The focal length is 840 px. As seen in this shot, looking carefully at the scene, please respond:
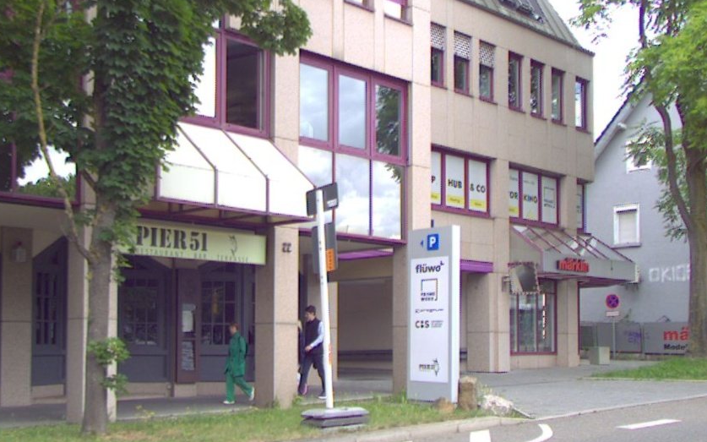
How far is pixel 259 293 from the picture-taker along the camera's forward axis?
1519 cm

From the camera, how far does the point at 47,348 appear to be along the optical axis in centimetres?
1532

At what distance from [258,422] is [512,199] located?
687 inches

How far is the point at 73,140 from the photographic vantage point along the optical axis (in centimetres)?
998

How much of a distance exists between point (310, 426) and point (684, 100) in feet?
59.6

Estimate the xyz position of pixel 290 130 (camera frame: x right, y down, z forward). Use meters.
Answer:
(-1.17, -1.58, 15.51)

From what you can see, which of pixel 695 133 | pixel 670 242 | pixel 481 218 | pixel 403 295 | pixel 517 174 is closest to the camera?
pixel 403 295

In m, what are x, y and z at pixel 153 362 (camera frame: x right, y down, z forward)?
(-4.17, 2.82, 16.94)

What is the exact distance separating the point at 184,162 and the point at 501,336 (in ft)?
48.6

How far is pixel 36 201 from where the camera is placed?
12480 millimetres

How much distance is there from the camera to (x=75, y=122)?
10432mm

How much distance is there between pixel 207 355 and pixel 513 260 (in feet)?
34.8

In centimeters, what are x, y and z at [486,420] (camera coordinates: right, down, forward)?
(181, 264, 1167)

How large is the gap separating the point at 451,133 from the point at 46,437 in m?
17.3

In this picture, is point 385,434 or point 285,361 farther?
point 285,361

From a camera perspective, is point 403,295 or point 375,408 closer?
point 375,408

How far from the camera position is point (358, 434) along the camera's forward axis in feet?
32.1

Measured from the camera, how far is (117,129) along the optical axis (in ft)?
32.2

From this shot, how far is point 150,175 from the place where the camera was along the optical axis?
996cm

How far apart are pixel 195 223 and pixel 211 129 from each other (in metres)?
2.02

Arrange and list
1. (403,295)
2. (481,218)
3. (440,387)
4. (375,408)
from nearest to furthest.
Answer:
(375,408) < (440,387) < (403,295) < (481,218)

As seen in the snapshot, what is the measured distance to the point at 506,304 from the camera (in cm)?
2520

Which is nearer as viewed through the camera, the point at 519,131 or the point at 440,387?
the point at 440,387
